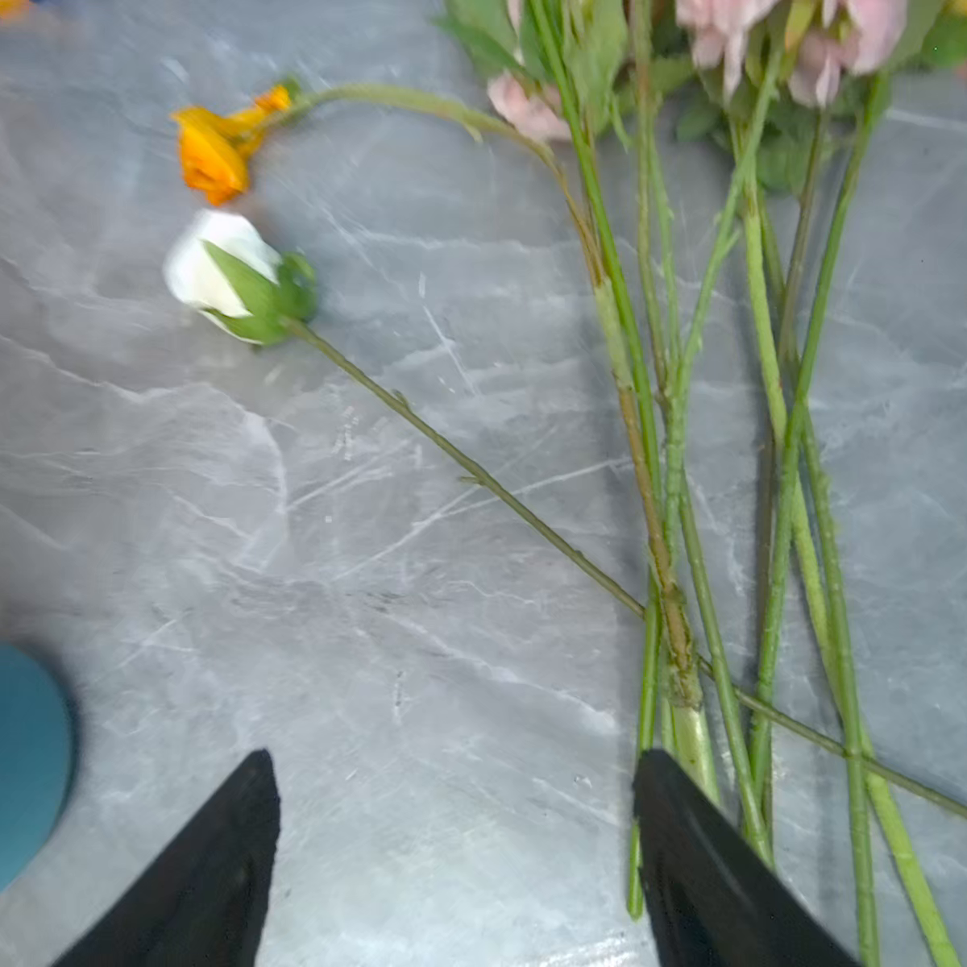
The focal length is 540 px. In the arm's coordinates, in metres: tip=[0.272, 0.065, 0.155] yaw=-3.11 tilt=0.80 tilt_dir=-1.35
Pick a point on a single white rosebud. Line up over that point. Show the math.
Single white rosebud: pixel (229, 271)
Spot straight below the gripper: (511, 706)
Gap right in the image ≈ -0.115 m
Gap up in the image ≈ 0.172 m
Image right, in the arm's axes = (cos(yaw), sin(yaw)) = (cos(-3.11), sin(-3.11)) = (-1.000, -0.032)
Image up, in the arm's axes = (-sin(yaw), cos(yaw)) = (0.032, -1.000)
Move = gap right × image right + gap up × image up = -0.115 × (-1.000, -0.032) + 0.172 × (0.032, -1.000) = (0.121, -0.168) m
Goal = tip + move = (0.272, 0.065) + (0.121, -0.168) = (0.393, -0.103) m
Distance to move = √(0.121² + (-0.168)²) = 0.207 m
Lined up before moving (within 0.02 m)? 0.207 ≥ 0.02, so no
